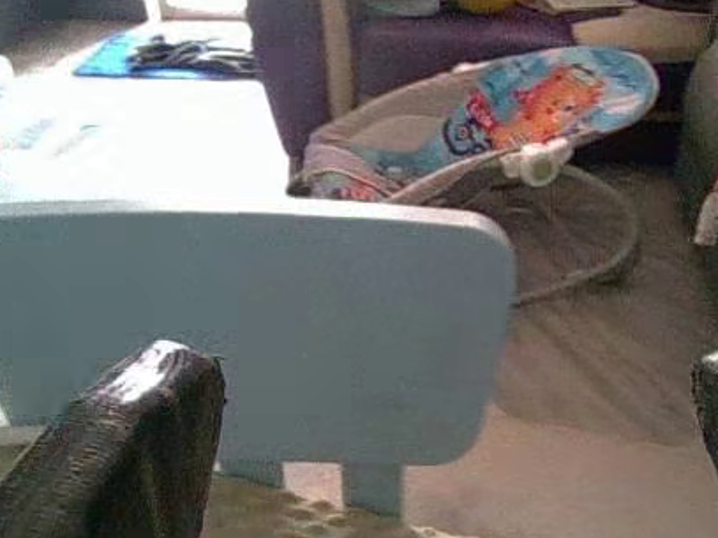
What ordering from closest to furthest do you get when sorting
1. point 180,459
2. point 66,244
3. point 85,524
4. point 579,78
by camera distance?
1. point 85,524
2. point 180,459
3. point 66,244
4. point 579,78

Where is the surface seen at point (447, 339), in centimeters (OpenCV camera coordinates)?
(5.8, 4.6, 46.6)

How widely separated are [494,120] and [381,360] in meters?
1.099

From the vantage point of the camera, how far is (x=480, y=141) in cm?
147.0

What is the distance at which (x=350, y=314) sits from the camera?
0.466 metres

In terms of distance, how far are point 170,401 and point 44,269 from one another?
16.85 inches

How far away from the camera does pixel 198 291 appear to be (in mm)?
470

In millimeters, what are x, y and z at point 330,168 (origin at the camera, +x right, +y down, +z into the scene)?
(-51, -189, 1398)

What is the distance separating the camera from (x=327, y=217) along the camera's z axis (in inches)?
17.54

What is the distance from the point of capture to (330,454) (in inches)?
20.20

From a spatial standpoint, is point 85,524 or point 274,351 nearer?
point 85,524

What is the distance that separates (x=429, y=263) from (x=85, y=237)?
0.214m

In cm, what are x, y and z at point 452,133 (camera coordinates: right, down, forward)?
(19.6, -27.9, 150.6)

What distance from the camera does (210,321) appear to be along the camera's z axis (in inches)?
18.81

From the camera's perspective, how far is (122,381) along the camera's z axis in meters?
0.084

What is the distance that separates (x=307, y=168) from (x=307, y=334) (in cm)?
96.7

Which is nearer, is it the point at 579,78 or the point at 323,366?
the point at 323,366

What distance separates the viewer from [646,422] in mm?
1123

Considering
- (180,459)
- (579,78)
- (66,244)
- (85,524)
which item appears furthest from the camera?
(579,78)

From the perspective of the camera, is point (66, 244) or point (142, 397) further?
point (66, 244)

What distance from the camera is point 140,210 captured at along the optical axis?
1.494 ft

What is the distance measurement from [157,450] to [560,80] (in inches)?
58.83

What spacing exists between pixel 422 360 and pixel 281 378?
0.318 feet
